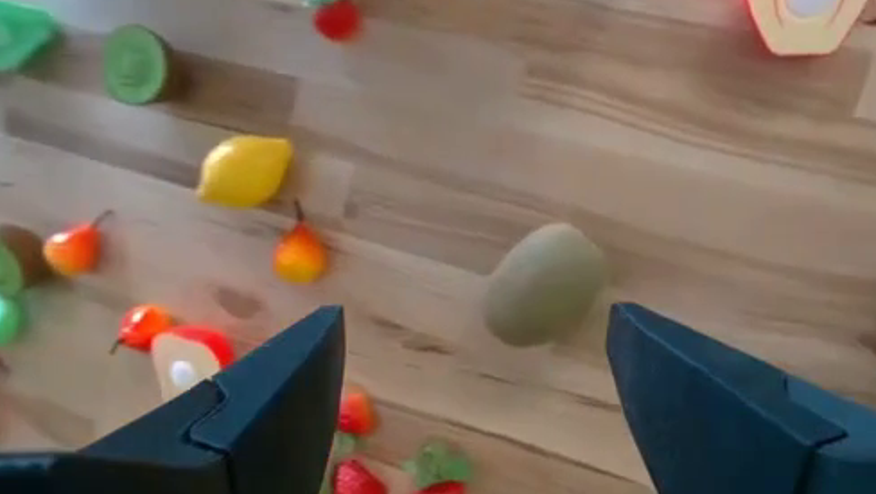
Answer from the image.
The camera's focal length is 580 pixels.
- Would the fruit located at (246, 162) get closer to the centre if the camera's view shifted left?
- yes
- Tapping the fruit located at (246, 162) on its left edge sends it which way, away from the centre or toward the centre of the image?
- toward the centre
